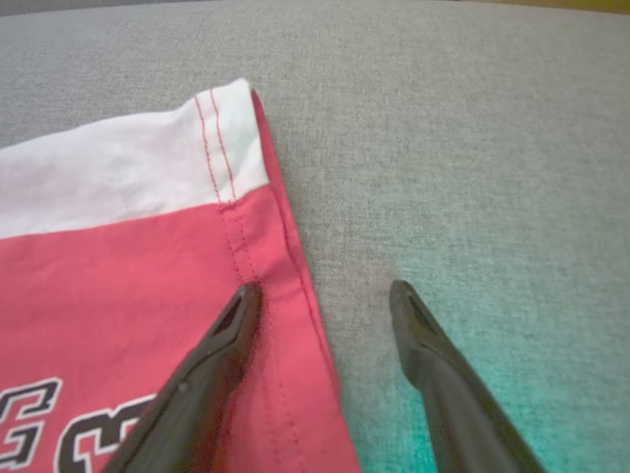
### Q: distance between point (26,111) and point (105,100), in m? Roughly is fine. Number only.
0.04

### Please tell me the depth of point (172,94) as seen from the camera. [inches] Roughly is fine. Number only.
6

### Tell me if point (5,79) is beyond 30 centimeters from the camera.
no

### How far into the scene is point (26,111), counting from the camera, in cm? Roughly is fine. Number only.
16

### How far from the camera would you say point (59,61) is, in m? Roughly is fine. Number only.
0.18

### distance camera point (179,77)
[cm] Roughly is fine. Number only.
16

